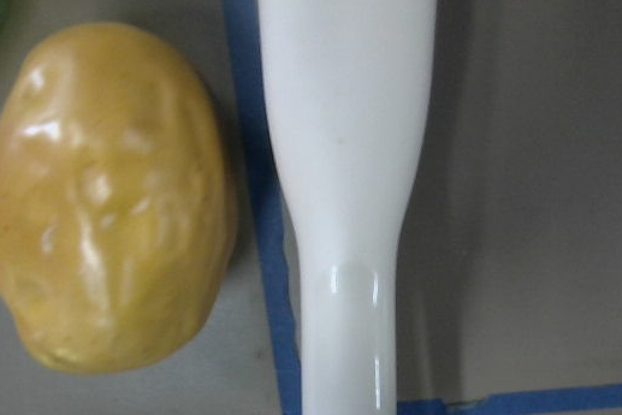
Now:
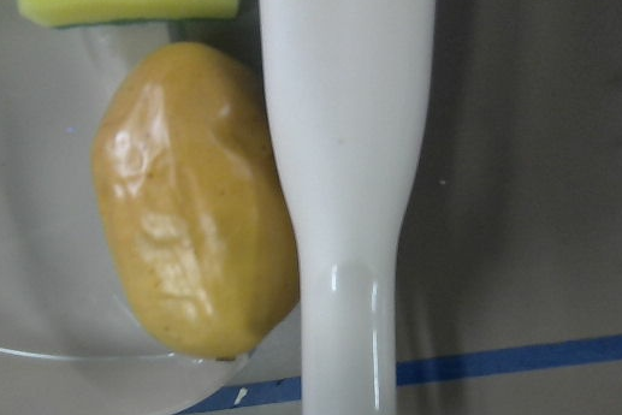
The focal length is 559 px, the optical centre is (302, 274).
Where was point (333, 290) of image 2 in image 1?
moved
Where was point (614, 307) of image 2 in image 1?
[246, 392]
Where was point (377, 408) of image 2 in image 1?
moved
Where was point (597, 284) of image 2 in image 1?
[229, 370]
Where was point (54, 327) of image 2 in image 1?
out of view
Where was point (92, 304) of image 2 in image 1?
out of view
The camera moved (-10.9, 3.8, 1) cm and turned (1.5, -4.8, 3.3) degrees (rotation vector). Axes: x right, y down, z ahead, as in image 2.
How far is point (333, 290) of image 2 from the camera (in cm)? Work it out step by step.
Same point in image 1: it moved, so can't triangulate
Depth ≈ 12.5 cm
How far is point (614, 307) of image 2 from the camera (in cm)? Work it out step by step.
Same point in image 1: (246, 392)
Lens distortion: small
Without the rotation = (246, 392) rotated by (-1.5, 4.8, -3.3) degrees = (300, 409)
Shift in x = 300 - 614 = -314 px
Pixels from centre = 300 - 302 = -2 px
Depth = (focal length · move right - pixels from centre · move ahead) / shift = (559 · (-10.9) - (-2) · 1) / (-314) = (-6093.1 - (-2)) / (-314) = -6091.1 / (-314) = 19.4 cm
